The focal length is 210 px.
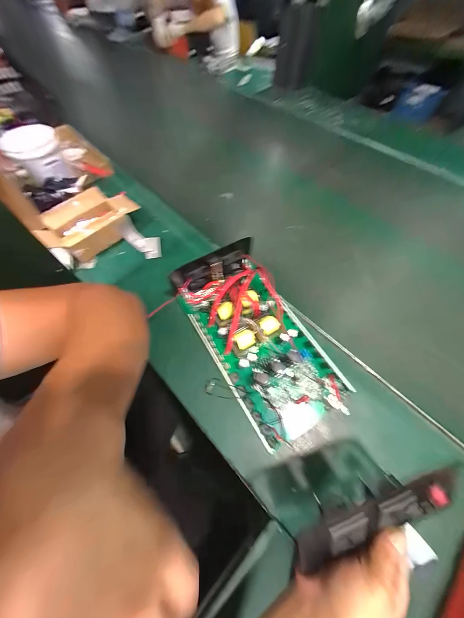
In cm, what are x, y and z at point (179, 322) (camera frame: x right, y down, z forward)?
(-11.2, 2.9, 44.2)

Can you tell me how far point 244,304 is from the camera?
39.8cm

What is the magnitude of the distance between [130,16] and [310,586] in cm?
259.2

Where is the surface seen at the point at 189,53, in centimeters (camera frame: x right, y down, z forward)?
(-26.1, -156.1, 125.7)

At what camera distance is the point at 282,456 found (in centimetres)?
33.0

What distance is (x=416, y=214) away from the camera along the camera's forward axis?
2.892ft

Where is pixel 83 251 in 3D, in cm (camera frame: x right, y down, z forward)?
(-33.7, -13.0, 46.9)

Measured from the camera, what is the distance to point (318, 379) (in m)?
0.372

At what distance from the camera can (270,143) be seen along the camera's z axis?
1.243 m

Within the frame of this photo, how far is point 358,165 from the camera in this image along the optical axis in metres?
0.820

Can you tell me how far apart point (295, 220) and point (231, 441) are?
1.052 m

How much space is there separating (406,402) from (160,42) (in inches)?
86.91

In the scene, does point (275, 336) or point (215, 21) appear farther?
point (215, 21)

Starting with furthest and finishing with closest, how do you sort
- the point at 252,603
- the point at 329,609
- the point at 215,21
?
the point at 215,21 > the point at 252,603 > the point at 329,609

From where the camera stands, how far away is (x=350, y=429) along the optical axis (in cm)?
34.0

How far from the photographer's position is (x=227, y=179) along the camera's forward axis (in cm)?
164.9

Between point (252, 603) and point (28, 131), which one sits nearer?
point (252, 603)

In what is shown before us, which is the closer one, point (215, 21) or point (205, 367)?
point (205, 367)

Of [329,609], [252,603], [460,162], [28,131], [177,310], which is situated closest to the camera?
[329,609]

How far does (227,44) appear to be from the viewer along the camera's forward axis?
1.297m

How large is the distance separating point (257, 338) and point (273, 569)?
0.995 feet

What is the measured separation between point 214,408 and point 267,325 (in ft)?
0.729

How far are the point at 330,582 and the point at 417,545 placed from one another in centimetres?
15.5
